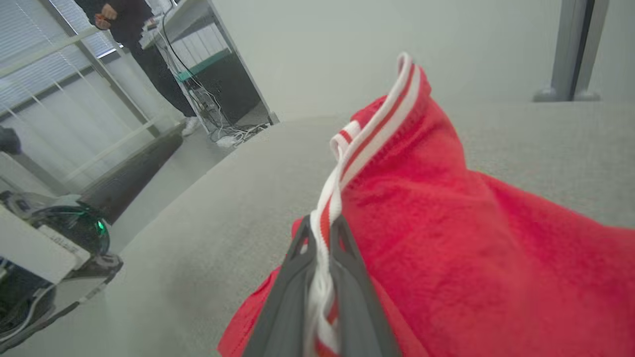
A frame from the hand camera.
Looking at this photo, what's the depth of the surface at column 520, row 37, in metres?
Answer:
Looks like 0.45 m.
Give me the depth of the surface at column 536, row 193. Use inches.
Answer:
Approximately 8 in.
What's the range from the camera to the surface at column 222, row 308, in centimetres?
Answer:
Close to 24 cm.
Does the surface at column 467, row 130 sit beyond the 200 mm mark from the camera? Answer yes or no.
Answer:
Yes.
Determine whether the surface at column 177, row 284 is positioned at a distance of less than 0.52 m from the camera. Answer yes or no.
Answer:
Yes.
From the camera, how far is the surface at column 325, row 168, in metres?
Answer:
It's about 0.35 m away.
